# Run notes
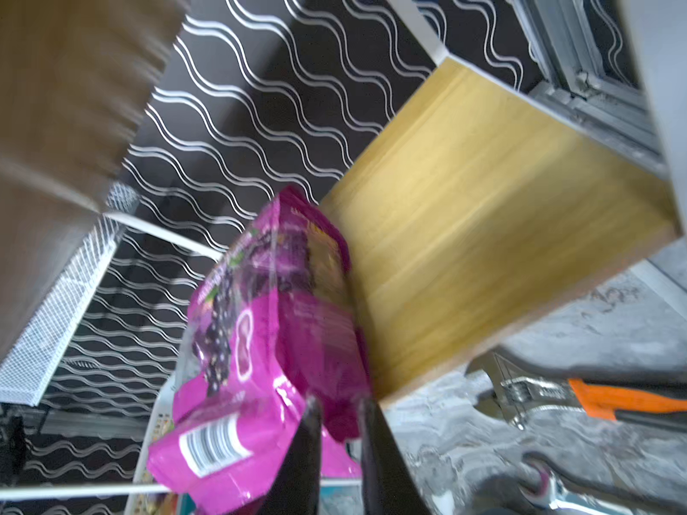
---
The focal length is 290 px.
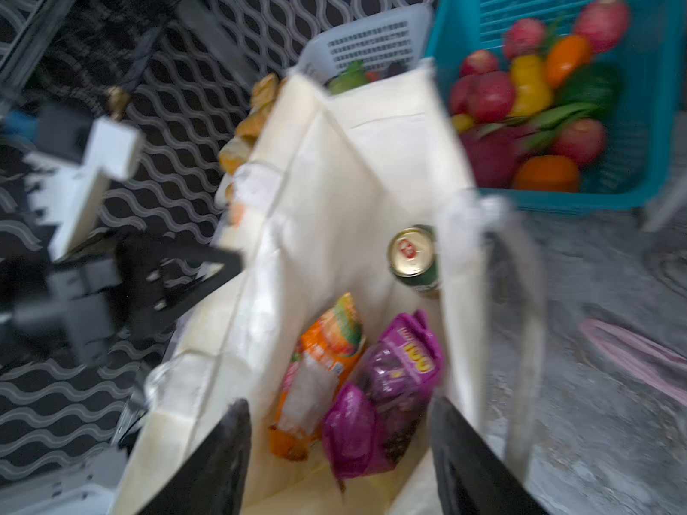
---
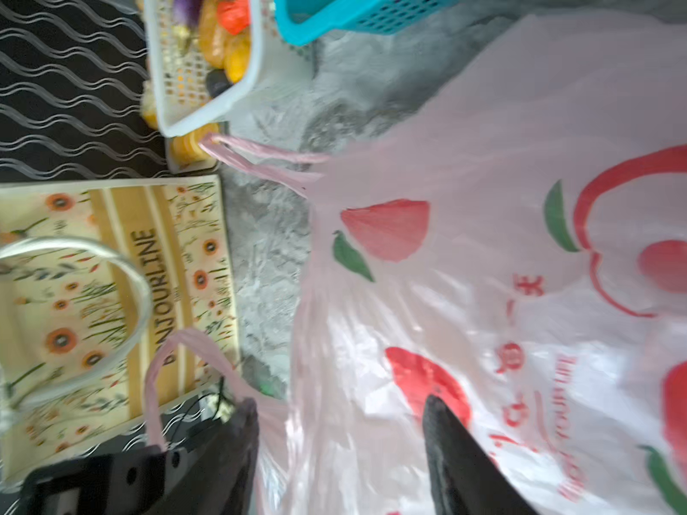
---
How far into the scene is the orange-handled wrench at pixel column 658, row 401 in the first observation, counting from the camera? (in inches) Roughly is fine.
The camera is separated from the orange-handled wrench at pixel column 658, row 401 in the first observation by 7 in.
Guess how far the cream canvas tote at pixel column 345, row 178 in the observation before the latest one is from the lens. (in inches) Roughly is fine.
The cream canvas tote at pixel column 345, row 178 in the observation before the latest one has a depth from the camera of 12 in.
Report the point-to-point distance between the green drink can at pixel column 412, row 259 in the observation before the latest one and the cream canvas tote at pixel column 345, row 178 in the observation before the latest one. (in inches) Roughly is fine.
The green drink can at pixel column 412, row 259 in the observation before the latest one and the cream canvas tote at pixel column 345, row 178 in the observation before the latest one sit about 4 in from each other.
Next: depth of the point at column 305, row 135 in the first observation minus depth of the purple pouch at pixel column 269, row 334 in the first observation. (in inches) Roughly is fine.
Along the viewing axis, the point at column 305, row 135 in the first observation lies beyond the purple pouch at pixel column 269, row 334 in the first observation by 9 in.
